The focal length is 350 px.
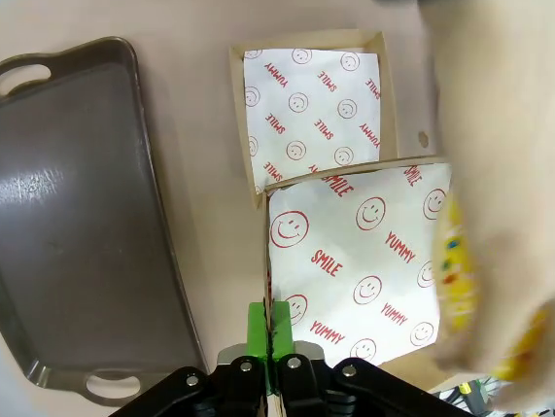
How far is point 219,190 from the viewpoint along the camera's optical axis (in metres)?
0.33

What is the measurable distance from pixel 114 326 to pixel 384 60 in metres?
0.40

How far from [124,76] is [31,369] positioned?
1.353 ft

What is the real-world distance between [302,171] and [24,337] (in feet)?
1.39

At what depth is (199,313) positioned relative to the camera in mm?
364

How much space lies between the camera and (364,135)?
0.32 meters

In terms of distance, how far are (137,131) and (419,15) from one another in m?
0.29

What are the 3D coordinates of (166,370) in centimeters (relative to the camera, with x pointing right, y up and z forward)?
(-13.6, -19.8, 38.4)

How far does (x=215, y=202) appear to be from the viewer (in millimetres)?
330

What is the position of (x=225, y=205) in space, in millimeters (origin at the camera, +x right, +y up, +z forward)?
(-50, 3, 331)

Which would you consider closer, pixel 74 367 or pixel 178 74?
pixel 178 74

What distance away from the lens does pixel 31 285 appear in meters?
0.34

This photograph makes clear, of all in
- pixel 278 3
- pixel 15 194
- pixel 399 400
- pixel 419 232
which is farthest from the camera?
pixel 15 194

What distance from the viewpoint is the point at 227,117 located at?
308mm

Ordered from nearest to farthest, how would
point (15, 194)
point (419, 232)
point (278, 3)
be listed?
point (419, 232) < point (278, 3) < point (15, 194)

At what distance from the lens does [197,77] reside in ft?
0.97

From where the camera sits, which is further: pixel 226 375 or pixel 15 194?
pixel 15 194

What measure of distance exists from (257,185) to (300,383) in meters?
0.24

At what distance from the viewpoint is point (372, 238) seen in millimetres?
152

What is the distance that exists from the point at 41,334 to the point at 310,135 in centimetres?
41.3

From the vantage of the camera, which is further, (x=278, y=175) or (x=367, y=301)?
(x=278, y=175)

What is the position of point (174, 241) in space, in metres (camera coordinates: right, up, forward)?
(-0.102, -0.033, 0.339)

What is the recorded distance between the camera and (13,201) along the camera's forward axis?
1.036ft
